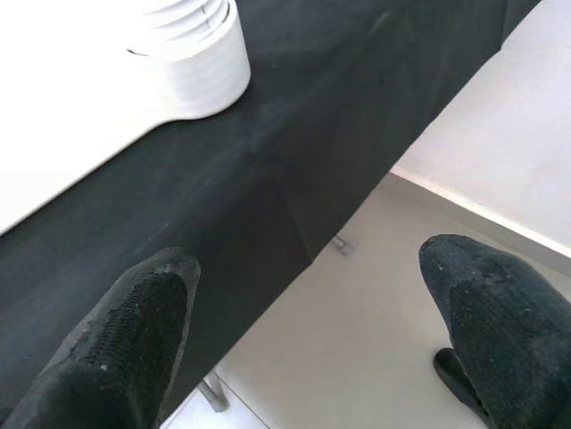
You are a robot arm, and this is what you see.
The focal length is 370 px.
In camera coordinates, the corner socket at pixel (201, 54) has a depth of 0.198 metres.
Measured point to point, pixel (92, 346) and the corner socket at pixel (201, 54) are 0.176 metres apart.
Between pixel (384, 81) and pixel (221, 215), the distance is 0.173 metres.
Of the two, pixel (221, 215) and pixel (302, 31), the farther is pixel (302, 31).
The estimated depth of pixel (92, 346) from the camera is 0.060 metres.
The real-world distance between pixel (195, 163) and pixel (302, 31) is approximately 0.138 metres.
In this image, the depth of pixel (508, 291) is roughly 0.067 metres.
